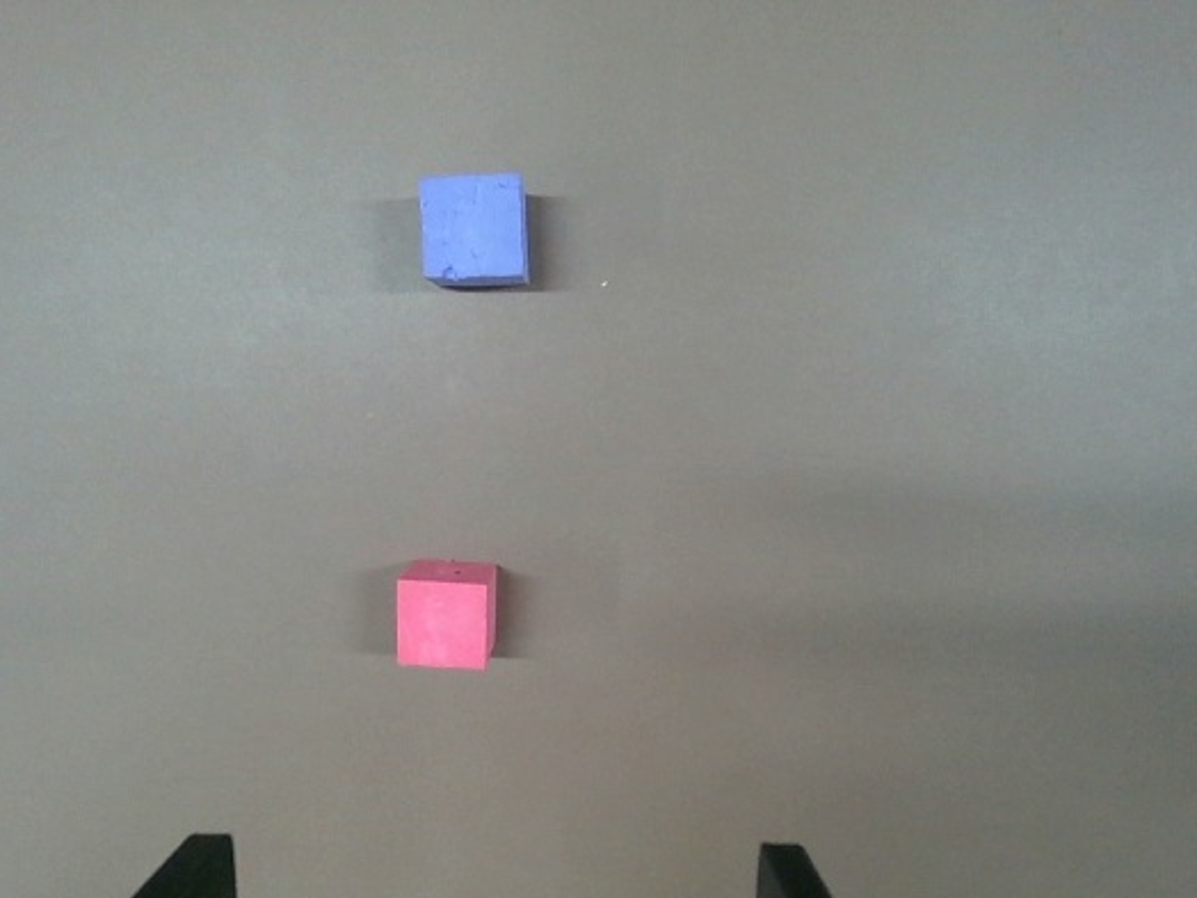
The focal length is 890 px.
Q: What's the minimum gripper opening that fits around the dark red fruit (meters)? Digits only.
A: Not in this picture.
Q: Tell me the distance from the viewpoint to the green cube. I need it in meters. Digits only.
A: Not visible.
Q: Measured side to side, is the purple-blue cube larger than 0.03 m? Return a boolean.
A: True
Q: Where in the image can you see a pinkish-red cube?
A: (444,615)
